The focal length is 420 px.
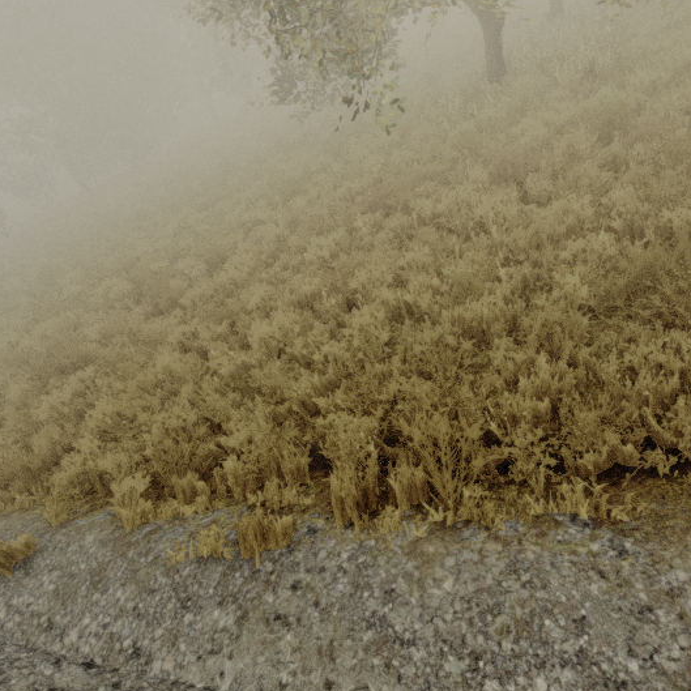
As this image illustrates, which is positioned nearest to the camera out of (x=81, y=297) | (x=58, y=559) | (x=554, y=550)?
(x=554, y=550)

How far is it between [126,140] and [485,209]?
33478 mm

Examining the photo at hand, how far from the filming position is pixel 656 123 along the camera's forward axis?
6.29m

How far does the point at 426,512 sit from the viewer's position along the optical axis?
314 centimetres

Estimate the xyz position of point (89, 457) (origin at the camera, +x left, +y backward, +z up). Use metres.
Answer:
(3.07, -4.88, -1.34)

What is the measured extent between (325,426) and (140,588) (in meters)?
2.01

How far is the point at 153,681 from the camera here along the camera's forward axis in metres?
2.64

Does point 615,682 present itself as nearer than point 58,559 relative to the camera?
Yes

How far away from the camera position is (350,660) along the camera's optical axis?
93.7 inches

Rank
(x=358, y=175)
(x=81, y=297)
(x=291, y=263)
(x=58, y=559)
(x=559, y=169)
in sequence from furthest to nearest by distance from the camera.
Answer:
(x=81, y=297)
(x=358, y=175)
(x=291, y=263)
(x=559, y=169)
(x=58, y=559)

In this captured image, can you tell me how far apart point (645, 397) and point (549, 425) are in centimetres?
70

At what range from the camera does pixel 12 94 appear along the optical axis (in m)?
24.7

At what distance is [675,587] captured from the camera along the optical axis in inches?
85.6

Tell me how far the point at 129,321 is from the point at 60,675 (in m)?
6.49

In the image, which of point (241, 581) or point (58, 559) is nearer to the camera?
point (241, 581)

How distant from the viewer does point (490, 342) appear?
4.56m

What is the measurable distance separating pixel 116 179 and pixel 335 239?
31.0 meters

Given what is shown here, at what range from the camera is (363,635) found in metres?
2.45

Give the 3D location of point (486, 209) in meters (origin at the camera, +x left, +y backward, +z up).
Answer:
(-1.93, -5.83, 1.87)

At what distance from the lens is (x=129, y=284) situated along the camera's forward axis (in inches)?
381

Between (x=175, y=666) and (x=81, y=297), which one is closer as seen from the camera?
(x=175, y=666)

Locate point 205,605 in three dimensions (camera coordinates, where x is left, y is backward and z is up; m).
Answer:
(0.99, -2.92, -1.83)
